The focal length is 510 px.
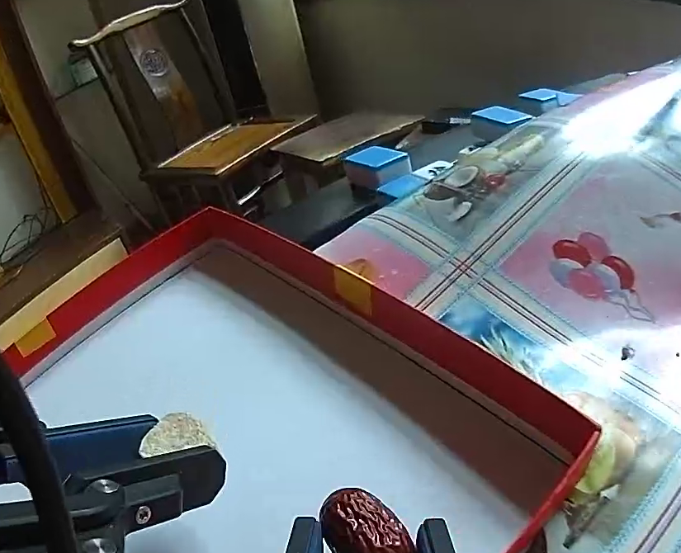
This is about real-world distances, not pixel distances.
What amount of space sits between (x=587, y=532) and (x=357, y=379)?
11.3cm

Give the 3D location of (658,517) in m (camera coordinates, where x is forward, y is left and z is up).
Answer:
(0.140, -0.114, -0.079)

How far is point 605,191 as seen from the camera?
10.52 inches

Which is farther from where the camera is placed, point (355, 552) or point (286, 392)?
point (286, 392)

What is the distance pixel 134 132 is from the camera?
4.923 ft

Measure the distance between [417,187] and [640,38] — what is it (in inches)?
43.67

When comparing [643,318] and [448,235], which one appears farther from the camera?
[448,235]

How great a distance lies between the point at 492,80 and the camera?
142.0cm

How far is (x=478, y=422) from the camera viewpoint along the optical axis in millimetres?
186

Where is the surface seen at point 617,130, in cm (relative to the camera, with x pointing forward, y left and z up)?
(29.8, -18.0, 10.9)

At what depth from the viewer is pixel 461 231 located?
27.4cm

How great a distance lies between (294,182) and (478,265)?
126.3 centimetres

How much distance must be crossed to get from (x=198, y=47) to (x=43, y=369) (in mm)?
1600

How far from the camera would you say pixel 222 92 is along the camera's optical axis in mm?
1713

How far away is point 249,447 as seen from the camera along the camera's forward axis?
19.6 centimetres

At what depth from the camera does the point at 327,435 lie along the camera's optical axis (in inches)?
7.63

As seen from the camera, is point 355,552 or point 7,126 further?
point 7,126

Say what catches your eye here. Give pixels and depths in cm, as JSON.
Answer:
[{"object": "dark red date", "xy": [366, 540], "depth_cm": 10.4}]
